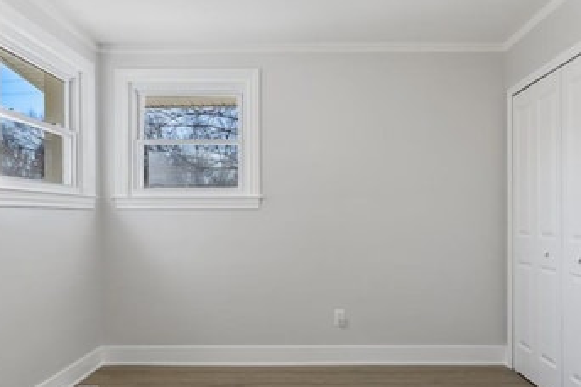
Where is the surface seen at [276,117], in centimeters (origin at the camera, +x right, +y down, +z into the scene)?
(-10, -59, 395)

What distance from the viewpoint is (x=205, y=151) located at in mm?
4068

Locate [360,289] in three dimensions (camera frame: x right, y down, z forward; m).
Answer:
(0.55, 0.76, 3.85)

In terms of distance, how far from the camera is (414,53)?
3900 mm

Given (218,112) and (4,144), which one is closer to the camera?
(4,144)

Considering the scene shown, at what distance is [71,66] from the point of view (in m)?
3.64

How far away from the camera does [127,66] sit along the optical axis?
402 centimetres

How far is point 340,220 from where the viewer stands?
3890 millimetres

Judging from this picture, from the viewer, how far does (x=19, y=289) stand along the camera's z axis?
2.86 m

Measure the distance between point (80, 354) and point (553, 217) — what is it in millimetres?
3348

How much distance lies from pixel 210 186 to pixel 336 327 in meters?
1.50

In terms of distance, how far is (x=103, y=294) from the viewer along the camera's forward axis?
12.9ft

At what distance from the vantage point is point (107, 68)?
159 inches

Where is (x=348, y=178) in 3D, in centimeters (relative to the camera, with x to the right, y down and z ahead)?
(46, -11, 390)

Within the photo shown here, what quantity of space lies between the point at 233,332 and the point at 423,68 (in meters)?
2.53

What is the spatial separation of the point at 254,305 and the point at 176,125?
61.3 inches

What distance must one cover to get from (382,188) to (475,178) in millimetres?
730

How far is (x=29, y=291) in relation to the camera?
9.71ft

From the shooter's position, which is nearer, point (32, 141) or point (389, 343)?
point (32, 141)

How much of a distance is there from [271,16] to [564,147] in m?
2.02

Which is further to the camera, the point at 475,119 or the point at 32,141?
the point at 475,119
